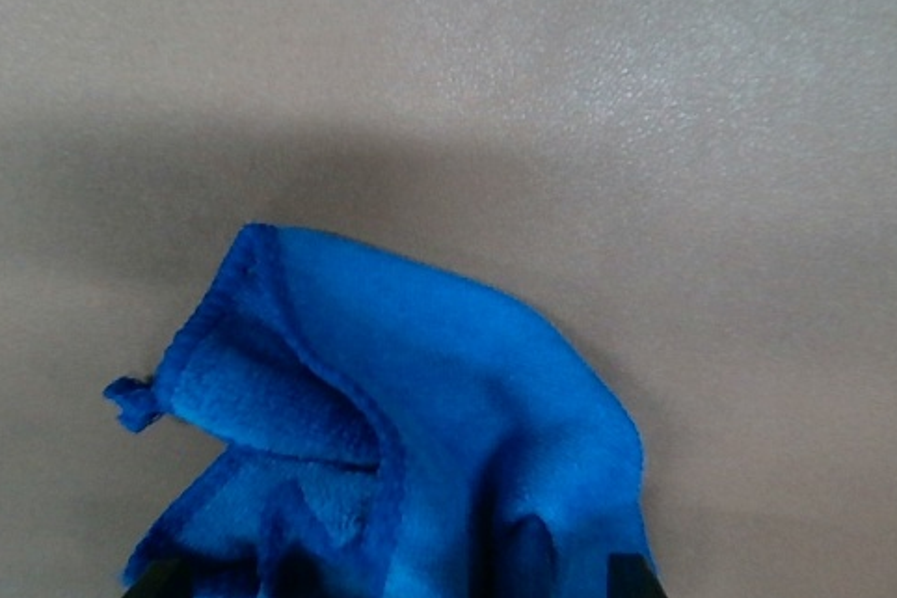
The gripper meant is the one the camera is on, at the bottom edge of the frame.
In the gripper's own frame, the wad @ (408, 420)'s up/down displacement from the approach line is 4.0cm up.
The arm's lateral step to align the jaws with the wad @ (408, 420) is 0.3cm right.
